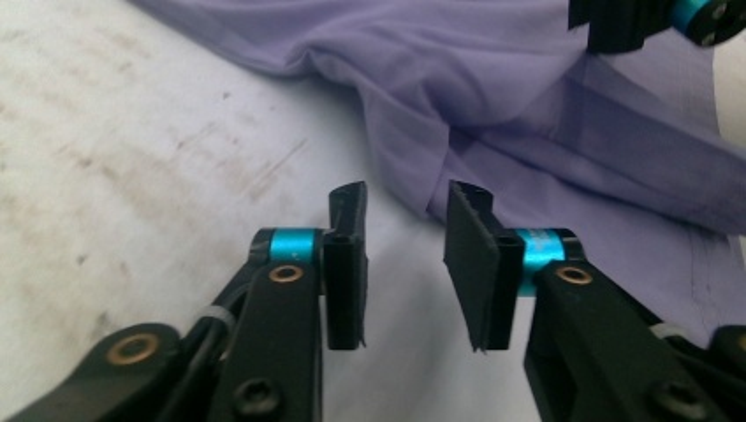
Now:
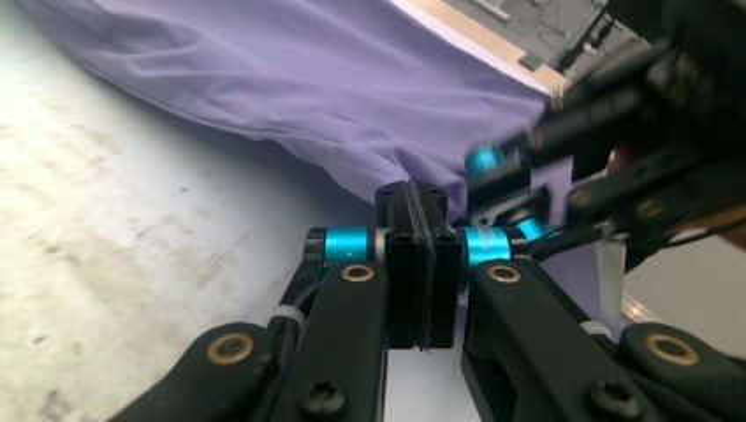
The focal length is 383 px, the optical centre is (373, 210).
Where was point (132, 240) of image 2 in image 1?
[173, 150]
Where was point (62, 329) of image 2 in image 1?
[105, 248]
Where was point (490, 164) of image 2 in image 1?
moved
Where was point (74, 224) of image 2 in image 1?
[107, 134]
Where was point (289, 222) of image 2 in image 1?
[349, 128]
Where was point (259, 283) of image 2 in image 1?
[321, 196]
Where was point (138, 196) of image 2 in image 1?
[174, 103]
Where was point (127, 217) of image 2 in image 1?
[165, 126]
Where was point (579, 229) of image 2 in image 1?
moved
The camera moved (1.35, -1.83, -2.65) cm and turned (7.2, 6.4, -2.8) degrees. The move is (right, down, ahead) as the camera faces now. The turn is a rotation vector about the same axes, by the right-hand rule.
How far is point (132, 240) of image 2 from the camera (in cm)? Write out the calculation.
Match in image 1: (173, 150)
Lens distortion: small
Without the rotation = (173, 150) rotated by (-7.2, -6.4, 2.8) degrees = (120, 185)
Parallax in y = 185 − 240 = -55 px
Pixels from centre = 185 − 210 = -25 px
Depth = (focal length × move down − pixels from centre × move ahead) ÷ parallax = (383 × (-1.83) − (-25) × (-2.65)) ÷ (-55) = (-700.89 − 66.25) ÷ (-55) = -767.14 ÷ (-55) = 13.9 cm
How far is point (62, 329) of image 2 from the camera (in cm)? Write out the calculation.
Match in image 1: (105, 248)
Lens distortion: small
Without the rotation = (105, 248) rotated by (-7.2, -6.4, 2.8) degrees = (26, 288)
Parallax in y = 288 − 329 = -41 px
Pixels from centre = 288 − 210 = 78 px
Depth = (focal length × move down − pixels from centre × move ahead) ÷ parallax = (383 × (-1.83) − 78 × (-2.65)) ÷ (-41) = (-700.89 − (-206.7)) ÷ (-41) = -494.19 ÷ (-41) = 12.1 cm
